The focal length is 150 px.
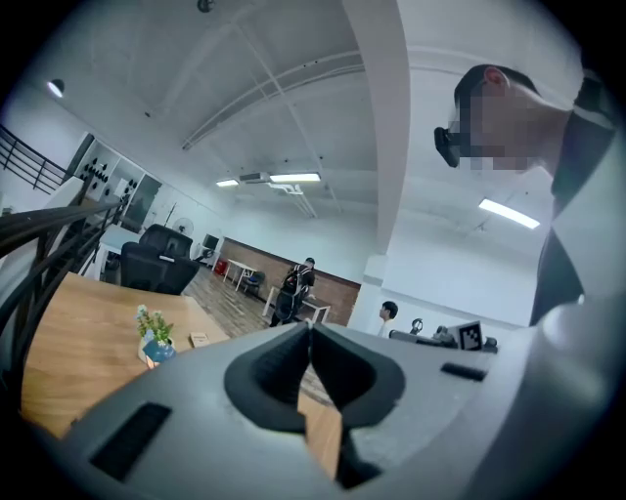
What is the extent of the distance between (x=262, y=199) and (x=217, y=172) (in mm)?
1906

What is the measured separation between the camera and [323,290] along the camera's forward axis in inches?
134.39

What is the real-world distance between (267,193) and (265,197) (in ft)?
1.11

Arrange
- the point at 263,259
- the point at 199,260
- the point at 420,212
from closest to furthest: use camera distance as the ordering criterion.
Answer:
the point at 199,260
the point at 420,212
the point at 263,259

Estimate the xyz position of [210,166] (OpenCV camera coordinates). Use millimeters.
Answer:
(-3338, -2791, 4023)

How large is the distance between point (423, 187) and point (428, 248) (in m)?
1.30

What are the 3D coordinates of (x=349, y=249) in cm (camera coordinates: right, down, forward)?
(94.0, 0.9, 343.2)

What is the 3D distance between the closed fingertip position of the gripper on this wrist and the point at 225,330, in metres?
2.36

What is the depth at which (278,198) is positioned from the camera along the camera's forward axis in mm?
4359

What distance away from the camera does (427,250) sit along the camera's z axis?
8.633 feet

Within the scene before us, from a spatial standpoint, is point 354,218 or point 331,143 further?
point 354,218

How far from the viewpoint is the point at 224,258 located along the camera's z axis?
4893mm

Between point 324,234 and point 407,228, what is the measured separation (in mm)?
1983

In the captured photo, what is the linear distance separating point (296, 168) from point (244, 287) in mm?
3653

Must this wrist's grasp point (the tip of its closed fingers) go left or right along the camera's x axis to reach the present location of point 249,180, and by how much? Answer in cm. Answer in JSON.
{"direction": "left", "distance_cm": 141.6}

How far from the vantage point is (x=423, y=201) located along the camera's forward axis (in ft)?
7.99

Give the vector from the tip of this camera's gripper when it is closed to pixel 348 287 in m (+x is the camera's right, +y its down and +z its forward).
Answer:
(0.870, 0.827, 3.130)

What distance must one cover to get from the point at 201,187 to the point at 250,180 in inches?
104.96

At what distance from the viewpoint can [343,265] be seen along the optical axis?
3.39 m

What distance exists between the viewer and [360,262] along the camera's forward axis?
327.6 cm

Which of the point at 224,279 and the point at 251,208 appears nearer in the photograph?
the point at 224,279

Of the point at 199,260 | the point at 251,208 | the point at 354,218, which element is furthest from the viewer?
the point at 251,208

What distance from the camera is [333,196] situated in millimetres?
3212

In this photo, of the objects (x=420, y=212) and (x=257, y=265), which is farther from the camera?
(x=257, y=265)

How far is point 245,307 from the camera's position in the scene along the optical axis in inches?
118.19

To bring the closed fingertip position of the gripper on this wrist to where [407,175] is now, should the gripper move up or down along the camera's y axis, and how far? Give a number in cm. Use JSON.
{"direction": "up", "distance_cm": 132.4}

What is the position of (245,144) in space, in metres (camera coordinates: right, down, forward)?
(-1.488, -2.414, 2.791)
